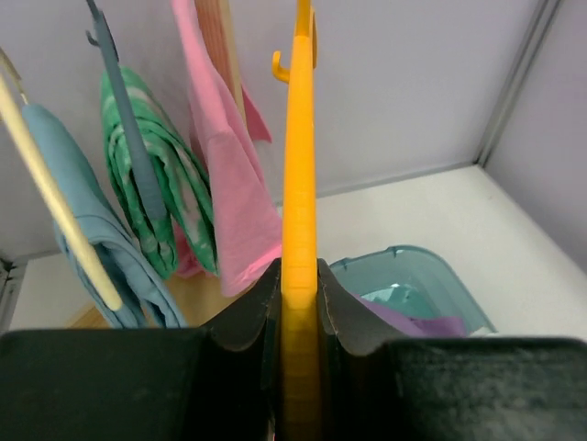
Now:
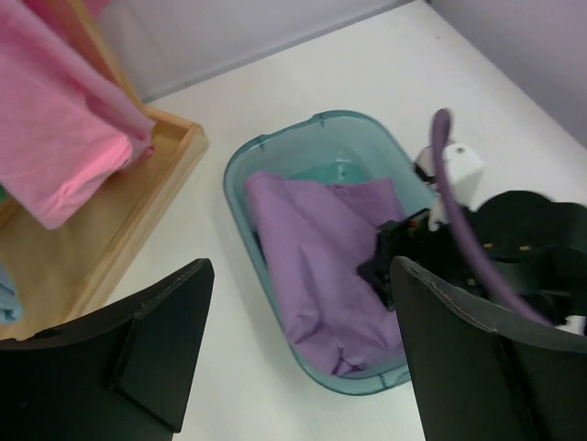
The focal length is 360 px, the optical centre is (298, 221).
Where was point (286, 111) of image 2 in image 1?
[364, 238]
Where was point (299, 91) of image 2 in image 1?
[377, 223]
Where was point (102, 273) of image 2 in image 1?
hidden
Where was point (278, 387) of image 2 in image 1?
out of view
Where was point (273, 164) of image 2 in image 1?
[351, 282]
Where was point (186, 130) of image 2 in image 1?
hidden
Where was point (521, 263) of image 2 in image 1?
moved
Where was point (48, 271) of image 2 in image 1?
hidden
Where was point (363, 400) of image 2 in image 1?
out of view
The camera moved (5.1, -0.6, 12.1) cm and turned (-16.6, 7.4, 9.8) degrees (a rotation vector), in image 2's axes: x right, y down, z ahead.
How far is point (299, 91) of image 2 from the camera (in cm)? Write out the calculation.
Match in image 1: (377, 223)
Lens distortion: small
With the camera's turn undone = (377, 223) rotated by (16.6, -7.4, -9.8) degrees = (322, 107)
Disparity in x = 322 − 299 = 23 px
Pixels from centre = 322 − 298 = 24 px
Depth = (focal length × move right − pixels from centre × move ahead) / disparity = (360 × 5.1 − 24 × 12.1) / 23 = (1836 − 290.4) / 23 = 1545.6 / 23 = 67.2 cm
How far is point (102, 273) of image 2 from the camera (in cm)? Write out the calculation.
Match in image 1: hidden, so can't triangulate
Depth by eye ≈ 47.9 cm
